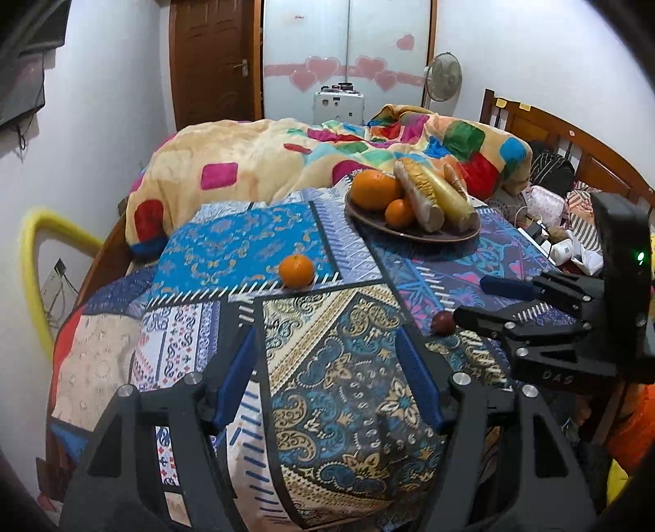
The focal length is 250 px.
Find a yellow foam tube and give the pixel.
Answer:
[33, 266]

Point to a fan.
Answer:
[442,76]

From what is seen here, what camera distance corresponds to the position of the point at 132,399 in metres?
0.05

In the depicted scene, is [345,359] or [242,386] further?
[345,359]

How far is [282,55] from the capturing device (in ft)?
4.76

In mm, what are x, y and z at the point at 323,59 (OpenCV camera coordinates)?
(-41, -1643, 1533)

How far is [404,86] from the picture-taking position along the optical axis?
176.1 centimetres

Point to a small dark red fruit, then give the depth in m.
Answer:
(443, 323), 0.186 m

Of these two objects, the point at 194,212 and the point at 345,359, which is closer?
the point at 345,359

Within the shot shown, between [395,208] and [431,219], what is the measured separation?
0.05m

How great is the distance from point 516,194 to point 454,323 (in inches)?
32.40

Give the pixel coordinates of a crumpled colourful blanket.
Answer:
(262, 164)

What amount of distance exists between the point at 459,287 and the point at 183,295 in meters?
0.28

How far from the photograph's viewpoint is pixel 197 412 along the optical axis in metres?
0.06

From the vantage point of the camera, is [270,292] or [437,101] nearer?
[270,292]

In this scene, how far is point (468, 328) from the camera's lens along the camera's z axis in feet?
0.53

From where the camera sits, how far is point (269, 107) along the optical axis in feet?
5.68

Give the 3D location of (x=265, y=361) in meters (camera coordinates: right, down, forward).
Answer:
(-0.047, 0.073, 0.174)

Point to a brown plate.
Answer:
[409,236]

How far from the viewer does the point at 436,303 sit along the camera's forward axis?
21.7 centimetres

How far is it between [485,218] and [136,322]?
0.59m

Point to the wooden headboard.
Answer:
(545, 127)

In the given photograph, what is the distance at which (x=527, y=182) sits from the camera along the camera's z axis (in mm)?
658
